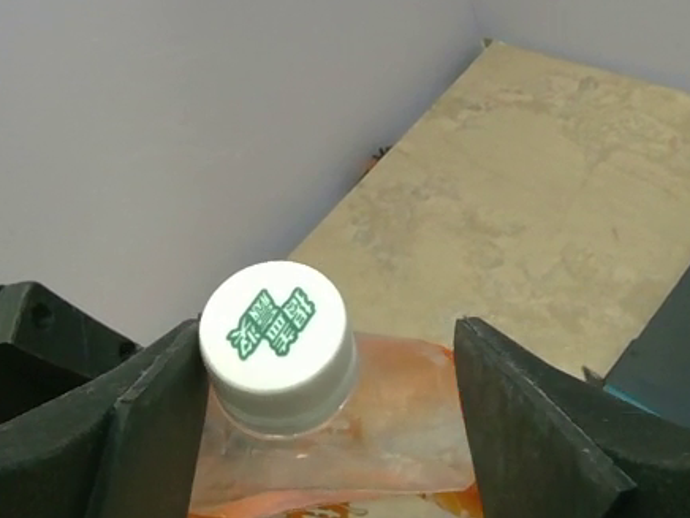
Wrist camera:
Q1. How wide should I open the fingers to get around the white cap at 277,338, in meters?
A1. 0.026m.

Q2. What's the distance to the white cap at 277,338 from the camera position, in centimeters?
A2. 12.6cm.

